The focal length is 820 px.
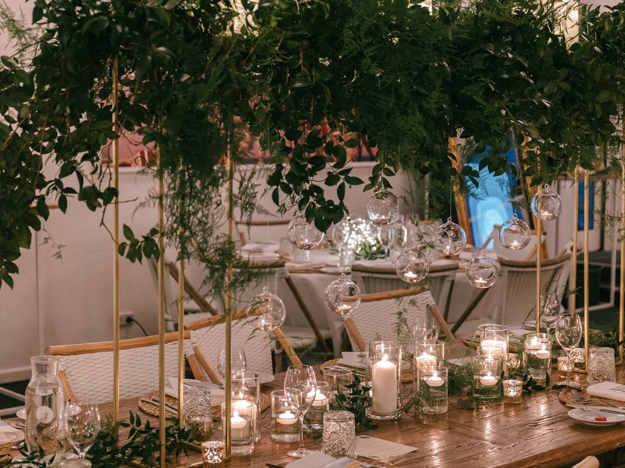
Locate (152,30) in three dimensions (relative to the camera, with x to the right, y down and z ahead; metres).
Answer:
(-0.30, -0.38, 1.56)

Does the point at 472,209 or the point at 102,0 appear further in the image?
the point at 472,209

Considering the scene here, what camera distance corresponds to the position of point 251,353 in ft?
11.1

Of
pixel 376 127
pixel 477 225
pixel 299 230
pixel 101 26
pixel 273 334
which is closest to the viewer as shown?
pixel 101 26

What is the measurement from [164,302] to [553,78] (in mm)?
1140

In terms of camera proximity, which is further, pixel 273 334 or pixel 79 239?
pixel 79 239

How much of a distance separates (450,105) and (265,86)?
59 centimetres

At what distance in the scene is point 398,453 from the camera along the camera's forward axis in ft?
6.77

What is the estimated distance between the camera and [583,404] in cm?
247

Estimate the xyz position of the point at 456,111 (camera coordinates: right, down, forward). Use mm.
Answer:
(360, -308, 2049)

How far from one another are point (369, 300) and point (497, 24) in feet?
5.89

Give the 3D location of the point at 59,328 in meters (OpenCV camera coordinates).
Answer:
(-1.84, 0.69, 6.01)

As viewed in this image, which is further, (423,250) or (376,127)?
(423,250)

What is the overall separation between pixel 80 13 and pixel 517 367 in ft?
6.29

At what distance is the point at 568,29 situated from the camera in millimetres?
2260

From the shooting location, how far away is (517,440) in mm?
2161

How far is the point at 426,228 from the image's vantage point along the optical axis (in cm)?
263

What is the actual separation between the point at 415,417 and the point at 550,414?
0.40m

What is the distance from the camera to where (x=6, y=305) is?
5.66m

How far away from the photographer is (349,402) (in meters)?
2.36

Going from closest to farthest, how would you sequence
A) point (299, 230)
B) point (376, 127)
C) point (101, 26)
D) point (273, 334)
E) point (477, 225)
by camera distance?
point (101, 26) < point (376, 127) < point (299, 230) < point (273, 334) < point (477, 225)

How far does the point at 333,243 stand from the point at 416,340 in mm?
3733

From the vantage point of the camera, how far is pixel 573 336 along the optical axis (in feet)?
9.17
